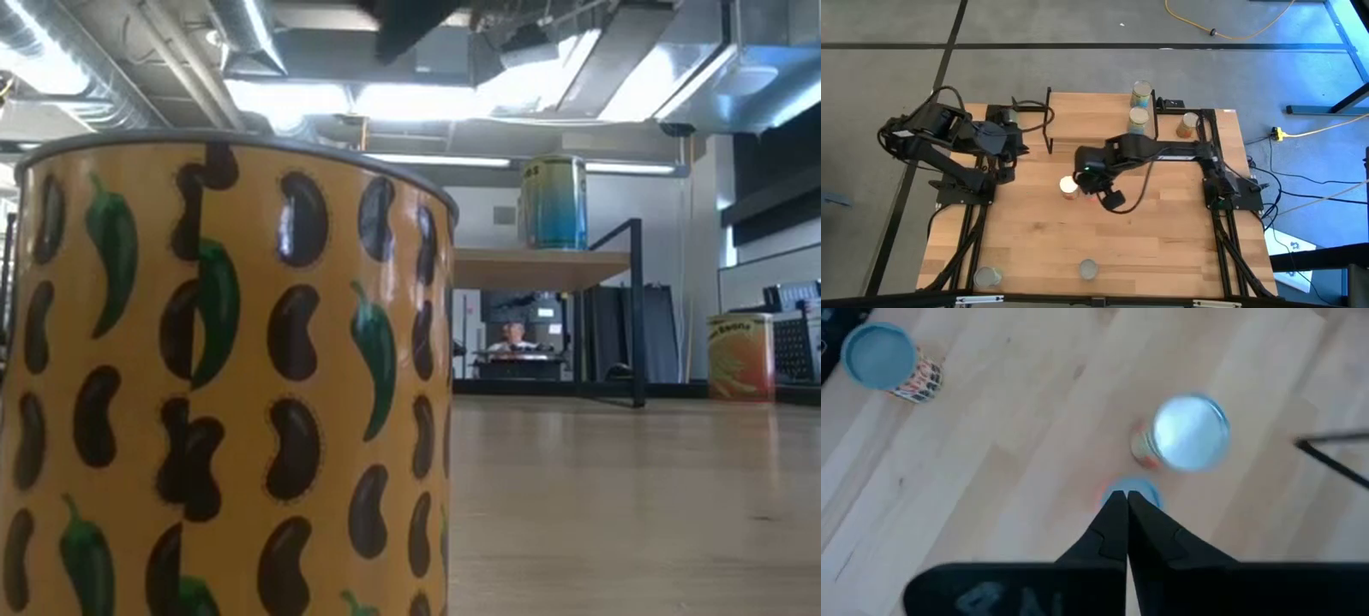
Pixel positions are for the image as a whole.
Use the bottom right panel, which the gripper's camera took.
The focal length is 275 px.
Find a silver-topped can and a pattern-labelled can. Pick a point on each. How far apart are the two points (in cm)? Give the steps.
Silver-topped can: at (1189, 432), depth ≈ 22.8 cm
Pattern-labelled can: at (880, 359), depth ≈ 25.6 cm
Gap across the image ≈ 29.0 cm
Depth gap = 25.6 − 22.8 = 2.8 cm
Straight-line distance = √(gap across the image² + depth gap²) = √(29.0² + 2.8²) = 29.1 cm
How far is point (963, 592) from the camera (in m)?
0.033
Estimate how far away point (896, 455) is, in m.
0.305
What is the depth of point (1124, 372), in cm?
32.9
